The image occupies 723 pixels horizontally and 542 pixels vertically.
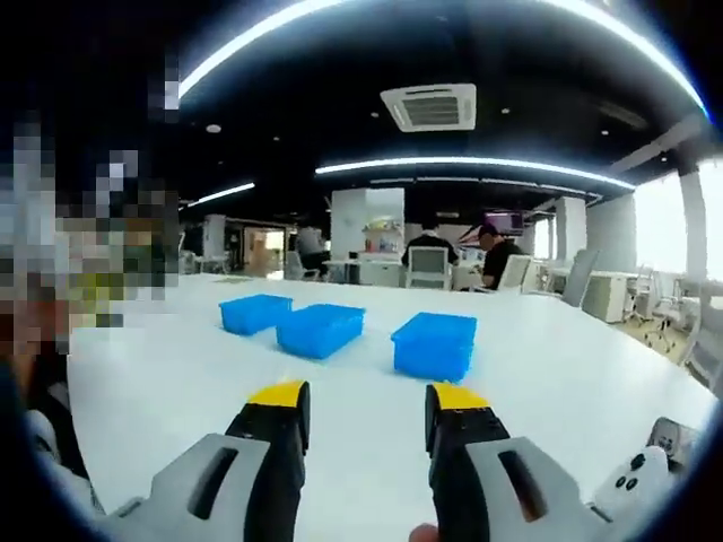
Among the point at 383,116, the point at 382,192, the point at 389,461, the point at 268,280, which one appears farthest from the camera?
the point at 382,192

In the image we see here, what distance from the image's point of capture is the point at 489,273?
2.001 metres

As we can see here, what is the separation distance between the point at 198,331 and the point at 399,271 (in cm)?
293.2

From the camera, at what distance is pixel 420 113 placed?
2.101 m

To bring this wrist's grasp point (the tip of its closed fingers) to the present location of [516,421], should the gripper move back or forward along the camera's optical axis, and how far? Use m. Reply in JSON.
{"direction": "forward", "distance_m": 0.067}

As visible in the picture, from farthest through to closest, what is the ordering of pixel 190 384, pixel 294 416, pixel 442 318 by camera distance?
pixel 442 318 → pixel 190 384 → pixel 294 416

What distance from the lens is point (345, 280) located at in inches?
168.56

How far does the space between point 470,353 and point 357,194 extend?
4.455 metres

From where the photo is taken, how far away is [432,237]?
104.38 inches

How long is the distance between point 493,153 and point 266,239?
441.7 centimetres

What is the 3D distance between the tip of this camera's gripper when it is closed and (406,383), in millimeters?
214

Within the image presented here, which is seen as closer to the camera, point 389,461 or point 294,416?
point 294,416

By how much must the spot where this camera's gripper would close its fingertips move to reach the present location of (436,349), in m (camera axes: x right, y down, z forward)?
(0.086, 0.052, 0.185)

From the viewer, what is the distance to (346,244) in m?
4.511

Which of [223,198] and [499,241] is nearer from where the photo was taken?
[499,241]

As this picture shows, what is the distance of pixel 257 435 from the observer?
5.9cm

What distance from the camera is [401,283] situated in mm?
3268

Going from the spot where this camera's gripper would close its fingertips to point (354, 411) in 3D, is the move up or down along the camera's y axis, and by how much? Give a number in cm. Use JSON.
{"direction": "down", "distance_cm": 10.8}

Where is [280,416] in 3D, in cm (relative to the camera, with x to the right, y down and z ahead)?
(-3.2, 5.4, 7.3)

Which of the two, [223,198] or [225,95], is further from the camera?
[223,198]

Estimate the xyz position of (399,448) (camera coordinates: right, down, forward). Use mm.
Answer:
(31, 170, 183)

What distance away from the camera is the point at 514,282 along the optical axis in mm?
1926

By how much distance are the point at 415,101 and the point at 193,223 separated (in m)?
5.022

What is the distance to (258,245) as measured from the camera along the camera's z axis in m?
4.515

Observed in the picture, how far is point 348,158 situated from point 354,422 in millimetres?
4048

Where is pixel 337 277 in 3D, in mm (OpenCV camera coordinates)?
(-534, 85, 4302)

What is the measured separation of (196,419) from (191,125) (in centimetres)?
358.6
